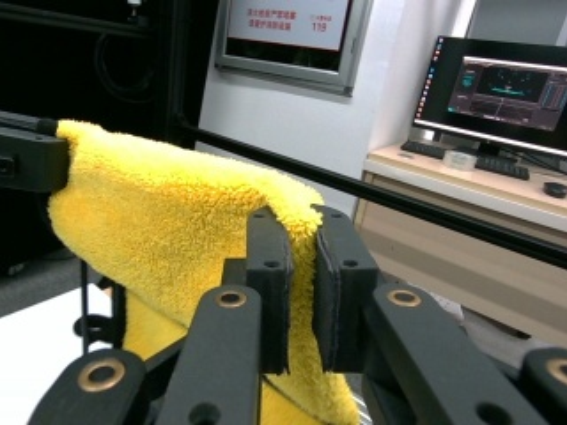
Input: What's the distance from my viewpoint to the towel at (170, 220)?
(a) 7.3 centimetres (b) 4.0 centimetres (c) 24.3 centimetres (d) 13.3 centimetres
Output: d
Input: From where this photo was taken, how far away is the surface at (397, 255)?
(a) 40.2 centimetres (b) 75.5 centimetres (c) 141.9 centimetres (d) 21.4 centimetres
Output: c
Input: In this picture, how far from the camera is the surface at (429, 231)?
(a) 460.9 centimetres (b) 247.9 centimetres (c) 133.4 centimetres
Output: c
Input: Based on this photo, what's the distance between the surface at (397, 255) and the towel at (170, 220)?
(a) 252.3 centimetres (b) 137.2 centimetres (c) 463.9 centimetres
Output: b
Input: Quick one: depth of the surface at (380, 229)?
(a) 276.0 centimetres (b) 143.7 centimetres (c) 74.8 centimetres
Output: b
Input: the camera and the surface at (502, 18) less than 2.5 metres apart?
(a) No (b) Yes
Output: b
